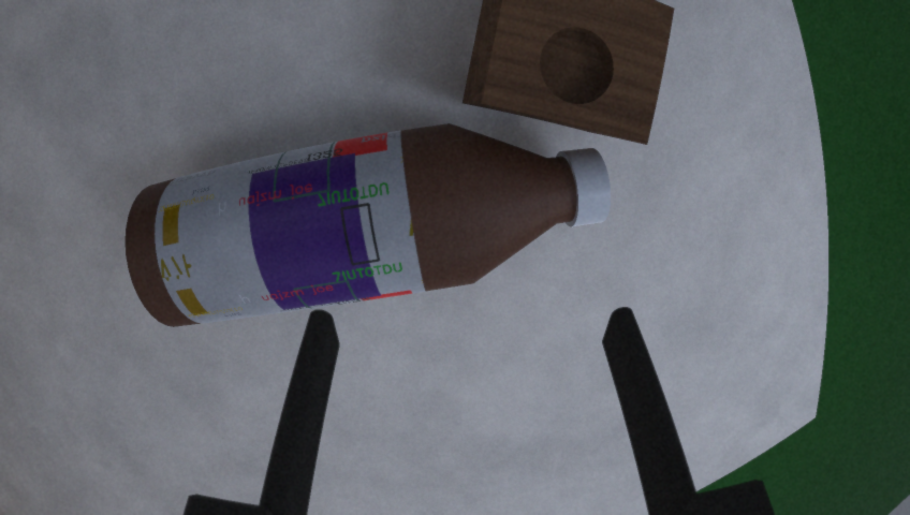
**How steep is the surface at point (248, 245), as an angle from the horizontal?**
10 degrees.

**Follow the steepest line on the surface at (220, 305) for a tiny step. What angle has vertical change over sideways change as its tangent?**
31 degrees.

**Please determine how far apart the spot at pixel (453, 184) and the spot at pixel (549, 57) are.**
5.6 cm.

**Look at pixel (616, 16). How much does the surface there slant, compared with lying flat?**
0 degrees.

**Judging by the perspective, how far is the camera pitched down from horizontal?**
70 degrees.

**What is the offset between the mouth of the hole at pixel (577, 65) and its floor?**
1.0 cm.

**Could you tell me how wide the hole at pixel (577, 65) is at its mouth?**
2.6 cm.

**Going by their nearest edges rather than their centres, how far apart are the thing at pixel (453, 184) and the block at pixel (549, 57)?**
0.6 cm.

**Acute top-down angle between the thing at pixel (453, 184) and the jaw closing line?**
7 degrees.

